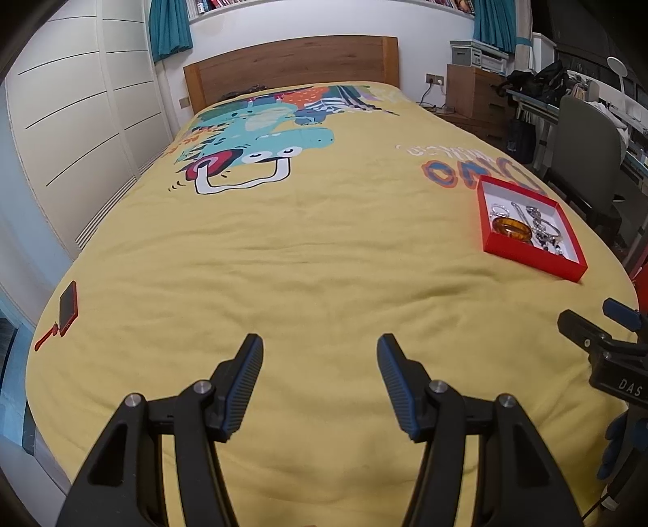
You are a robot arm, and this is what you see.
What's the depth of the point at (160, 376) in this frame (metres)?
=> Roughly 0.232 metres.
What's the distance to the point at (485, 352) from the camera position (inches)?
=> Roughly 8.1 inches.
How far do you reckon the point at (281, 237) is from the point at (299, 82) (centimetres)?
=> Roughly 164.1 centimetres.
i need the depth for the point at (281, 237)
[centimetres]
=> Roughly 36.2 centimetres.
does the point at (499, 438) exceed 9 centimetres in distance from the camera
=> No.
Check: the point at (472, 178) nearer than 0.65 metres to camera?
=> Yes.
